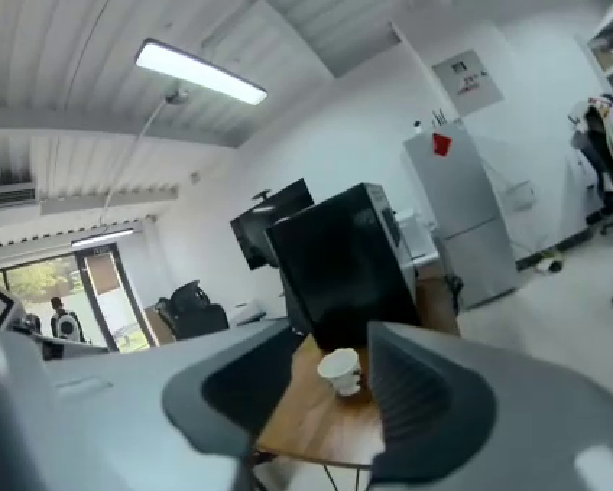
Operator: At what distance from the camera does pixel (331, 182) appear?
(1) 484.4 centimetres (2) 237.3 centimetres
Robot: (2)
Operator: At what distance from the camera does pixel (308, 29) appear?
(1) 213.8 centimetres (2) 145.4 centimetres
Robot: (2)
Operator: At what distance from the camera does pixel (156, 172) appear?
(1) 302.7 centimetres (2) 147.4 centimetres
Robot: (1)
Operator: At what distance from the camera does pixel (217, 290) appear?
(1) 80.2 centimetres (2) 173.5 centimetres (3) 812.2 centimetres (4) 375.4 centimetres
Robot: (4)
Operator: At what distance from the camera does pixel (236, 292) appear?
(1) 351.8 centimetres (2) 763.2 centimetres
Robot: (1)
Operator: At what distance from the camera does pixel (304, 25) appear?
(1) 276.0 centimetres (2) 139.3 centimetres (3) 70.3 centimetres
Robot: (2)
